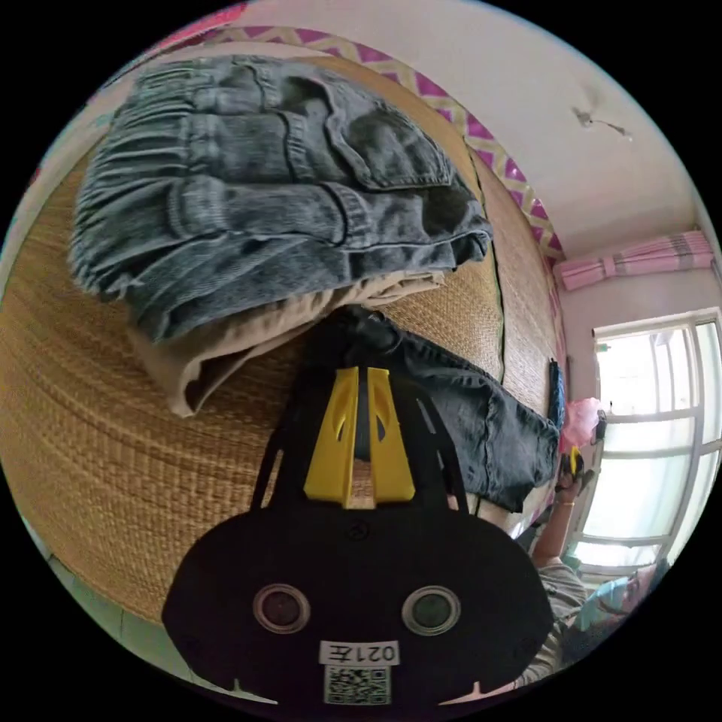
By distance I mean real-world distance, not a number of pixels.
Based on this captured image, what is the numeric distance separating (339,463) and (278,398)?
17.8 cm

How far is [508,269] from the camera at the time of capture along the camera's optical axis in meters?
0.715

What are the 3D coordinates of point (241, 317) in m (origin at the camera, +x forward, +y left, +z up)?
(0.145, 0.092, 0.041)

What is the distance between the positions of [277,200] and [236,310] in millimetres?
81

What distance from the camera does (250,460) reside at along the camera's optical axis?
20.4 cm

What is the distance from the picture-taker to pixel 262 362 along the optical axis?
22.1cm

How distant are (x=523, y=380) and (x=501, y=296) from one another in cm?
31.0

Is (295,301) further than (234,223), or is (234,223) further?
(295,301)

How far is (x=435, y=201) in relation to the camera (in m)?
0.184

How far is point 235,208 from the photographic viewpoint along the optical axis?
74 millimetres

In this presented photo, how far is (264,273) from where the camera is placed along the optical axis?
13.7 centimetres

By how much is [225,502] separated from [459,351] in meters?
0.456

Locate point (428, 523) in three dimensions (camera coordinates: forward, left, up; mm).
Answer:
(48, -18, -42)

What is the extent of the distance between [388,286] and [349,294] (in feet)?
0.281

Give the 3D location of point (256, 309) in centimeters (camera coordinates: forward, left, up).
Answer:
(15.0, 8.2, 4.7)

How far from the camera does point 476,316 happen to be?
1.508ft

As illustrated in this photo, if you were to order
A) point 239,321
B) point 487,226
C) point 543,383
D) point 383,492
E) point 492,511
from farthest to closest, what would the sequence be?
point 543,383 → point 492,511 → point 487,226 → point 239,321 → point 383,492

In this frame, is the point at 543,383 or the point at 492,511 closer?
the point at 492,511

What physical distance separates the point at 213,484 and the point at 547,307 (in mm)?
1860

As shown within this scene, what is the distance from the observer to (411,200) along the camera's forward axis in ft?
0.486

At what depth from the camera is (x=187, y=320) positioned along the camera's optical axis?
0.355 ft

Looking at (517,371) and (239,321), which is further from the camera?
(517,371)

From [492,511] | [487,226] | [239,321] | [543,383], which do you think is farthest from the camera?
[543,383]
